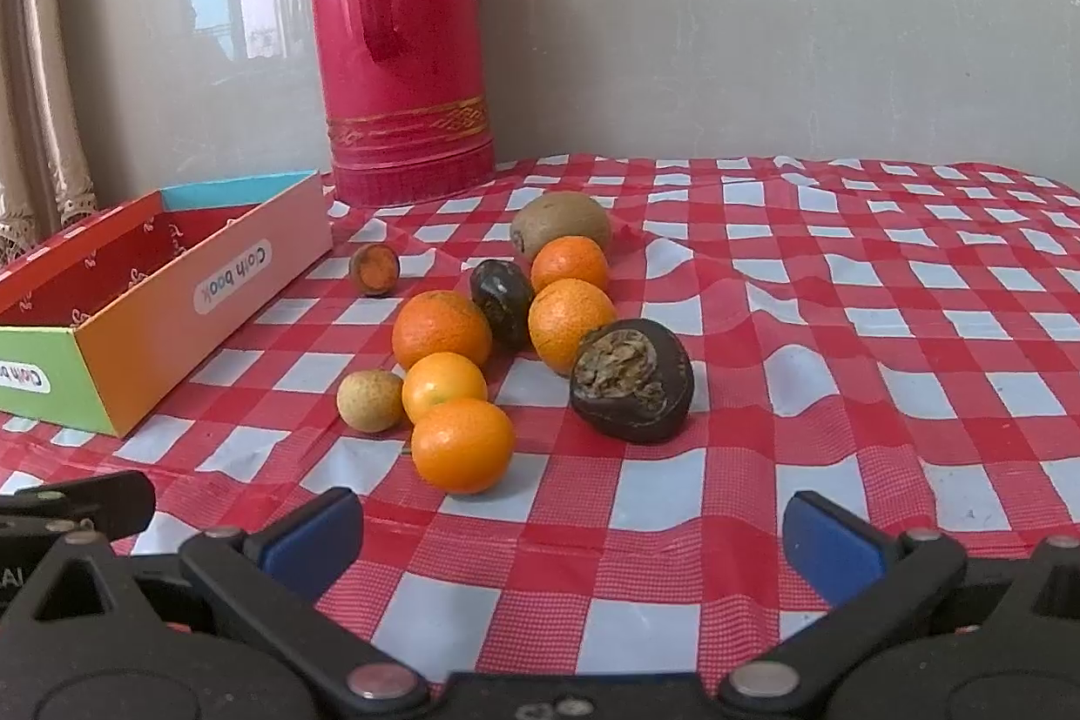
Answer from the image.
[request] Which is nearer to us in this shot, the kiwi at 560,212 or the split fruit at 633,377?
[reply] split fruit
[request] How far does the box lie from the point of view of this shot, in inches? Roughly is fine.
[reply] 9
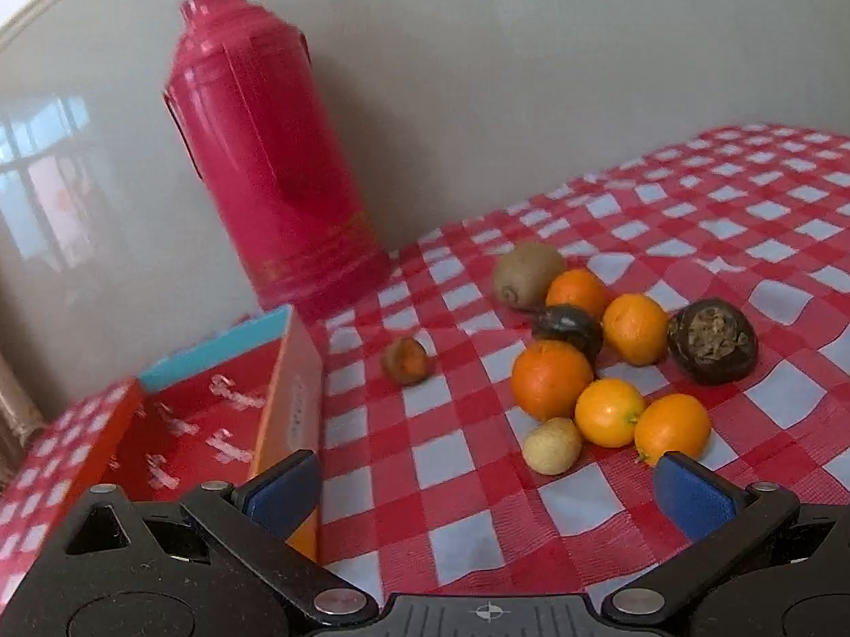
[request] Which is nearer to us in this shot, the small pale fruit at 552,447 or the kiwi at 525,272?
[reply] small pale fruit
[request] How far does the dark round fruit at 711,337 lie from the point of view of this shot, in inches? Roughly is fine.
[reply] 9
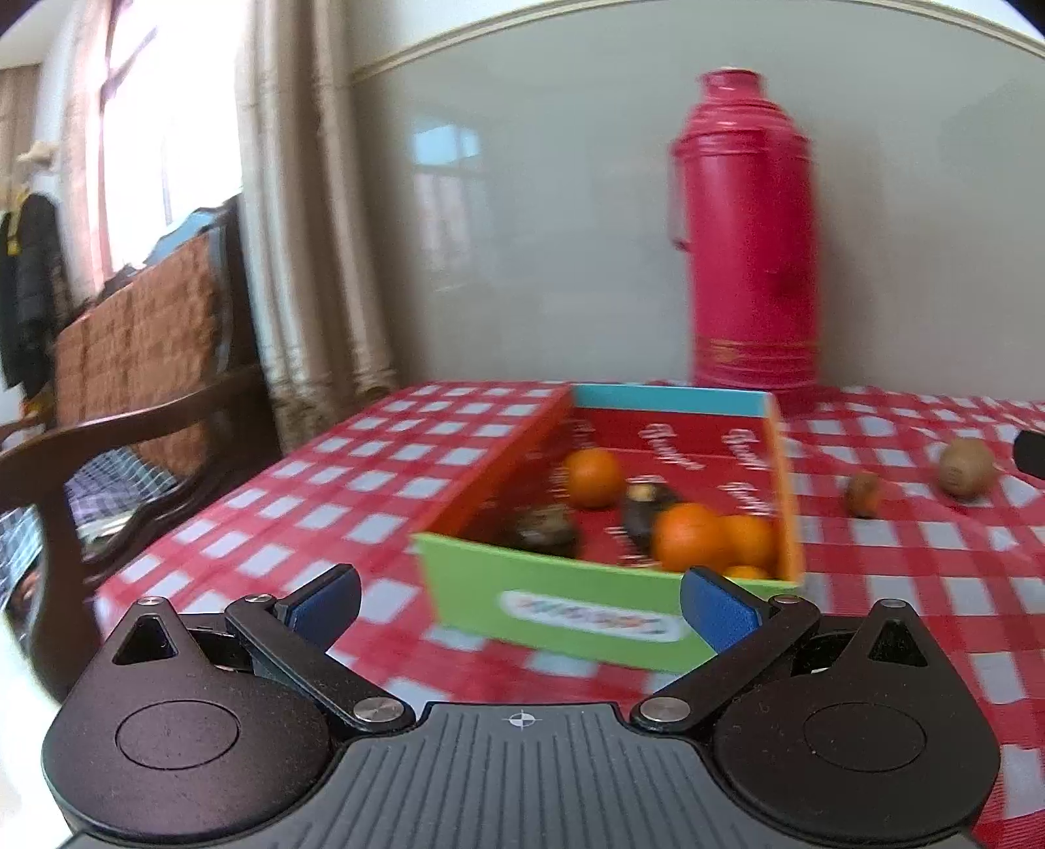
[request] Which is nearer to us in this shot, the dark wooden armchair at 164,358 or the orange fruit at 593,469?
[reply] orange fruit
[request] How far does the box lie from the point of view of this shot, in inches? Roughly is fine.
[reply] 7
